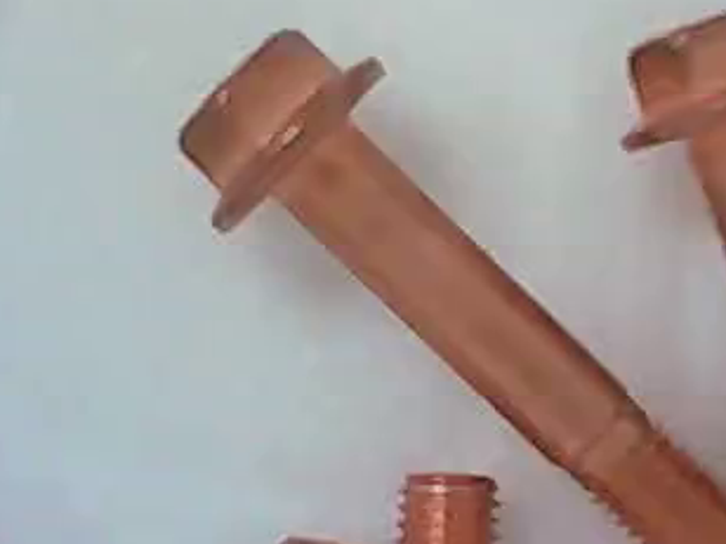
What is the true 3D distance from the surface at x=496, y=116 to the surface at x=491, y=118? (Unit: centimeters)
Best guess: 0.1 centimeters.

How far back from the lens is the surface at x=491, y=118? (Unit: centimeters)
That's 20.2 centimeters.

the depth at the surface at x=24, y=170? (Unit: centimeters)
The depth is 20.2 centimeters.

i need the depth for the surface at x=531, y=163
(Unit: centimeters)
That's 20.3 centimeters.

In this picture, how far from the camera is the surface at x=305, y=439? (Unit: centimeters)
Its depth is about 20.5 centimeters.

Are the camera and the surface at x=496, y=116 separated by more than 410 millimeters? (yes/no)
No

